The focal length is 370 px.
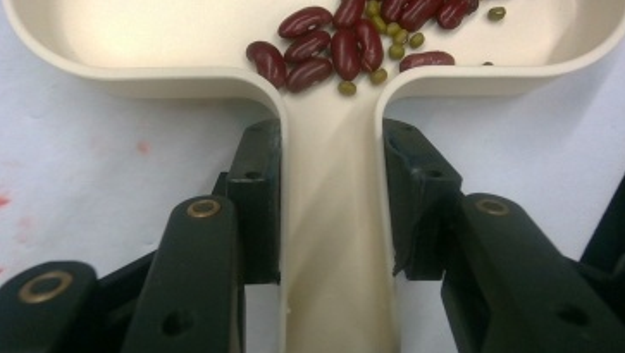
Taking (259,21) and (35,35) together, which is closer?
(35,35)

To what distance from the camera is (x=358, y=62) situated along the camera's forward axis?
102mm

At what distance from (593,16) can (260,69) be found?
0.309ft

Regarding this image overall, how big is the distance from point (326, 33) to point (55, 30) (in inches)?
2.93

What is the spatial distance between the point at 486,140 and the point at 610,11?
4.5 centimetres

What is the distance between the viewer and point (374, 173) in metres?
0.090

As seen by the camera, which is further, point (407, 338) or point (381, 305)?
point (407, 338)

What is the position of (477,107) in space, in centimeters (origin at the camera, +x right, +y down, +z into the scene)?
(5.3, -2.2, 12.0)

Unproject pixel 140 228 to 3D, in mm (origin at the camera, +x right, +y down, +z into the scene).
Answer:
(-52, 16, 112)

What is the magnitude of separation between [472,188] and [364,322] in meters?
0.055

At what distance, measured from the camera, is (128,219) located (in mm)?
112

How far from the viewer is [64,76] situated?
11.8cm

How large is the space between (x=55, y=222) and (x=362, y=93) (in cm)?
9.9

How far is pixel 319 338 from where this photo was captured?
90mm

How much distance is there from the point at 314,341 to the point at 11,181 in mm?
104

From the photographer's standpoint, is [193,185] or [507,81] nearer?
[507,81]

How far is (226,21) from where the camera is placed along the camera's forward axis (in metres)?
0.109

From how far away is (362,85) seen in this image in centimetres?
10.4

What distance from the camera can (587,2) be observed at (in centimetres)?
10.9

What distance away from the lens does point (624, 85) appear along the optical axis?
12.3 cm

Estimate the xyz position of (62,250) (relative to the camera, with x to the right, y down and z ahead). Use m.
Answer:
(-0.075, 0.022, 0.110)
